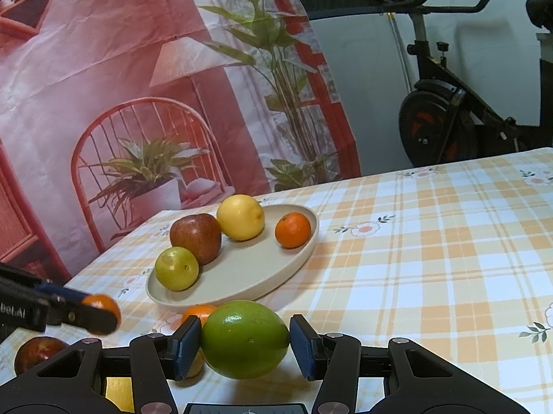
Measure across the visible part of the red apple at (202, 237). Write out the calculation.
Actual size: about 6.1 cm
Endpoints: (177, 220), (220, 249)
Size in the image = sqrt((220 - 177)^2 + (249 - 220)^2) = 52 px
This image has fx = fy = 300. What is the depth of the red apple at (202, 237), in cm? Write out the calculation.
Distance from the camera = focal length * actual size / size in the image = 300 * 6.1 / 52 = 35.2 cm
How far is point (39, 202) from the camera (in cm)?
65.2
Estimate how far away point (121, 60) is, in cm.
64.1
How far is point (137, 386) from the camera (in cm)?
6.6
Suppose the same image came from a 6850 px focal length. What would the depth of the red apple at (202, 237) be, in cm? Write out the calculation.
Distance from the camera = focal length * actual size / size in the image = 6850 * 6.1 / 52 = 803.6 cm
